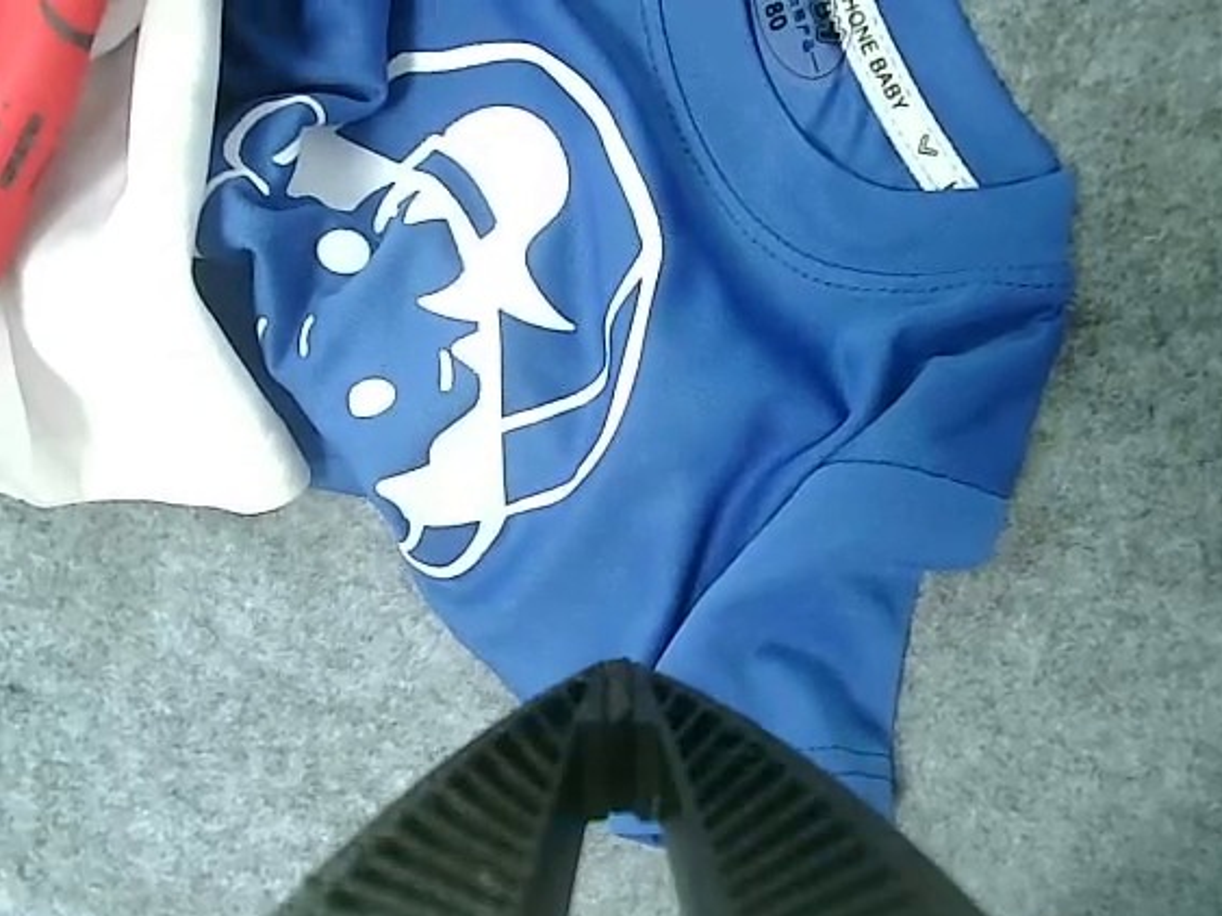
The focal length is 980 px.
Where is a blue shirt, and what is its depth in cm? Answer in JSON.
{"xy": [593, 283], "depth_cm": 22.4}
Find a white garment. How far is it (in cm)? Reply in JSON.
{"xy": [124, 396], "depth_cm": 23.3}
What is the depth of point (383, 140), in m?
0.238
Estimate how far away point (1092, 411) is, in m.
0.229
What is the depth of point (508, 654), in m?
0.247
